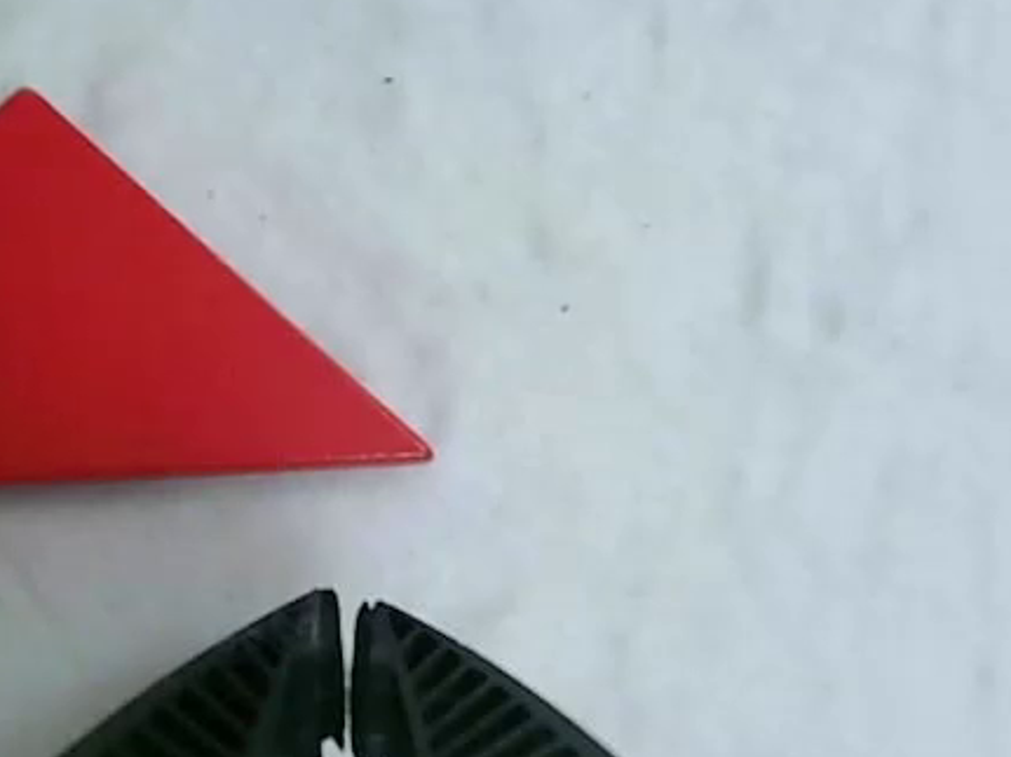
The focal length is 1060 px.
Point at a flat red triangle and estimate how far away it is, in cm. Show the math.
Pixel: (29, 331)
Edges: (14, 95), (35, 483)
Apparent span = sqrt((35 - 14)^2 + (483 - 95)^2) = 389 px
True span: about 4.9 cm
Distance = focal length * true span / apparent span = 1060 * 4.9 / 389 = 13.4 cm
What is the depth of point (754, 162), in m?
0.153
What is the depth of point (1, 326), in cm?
12.9
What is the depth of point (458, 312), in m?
0.144
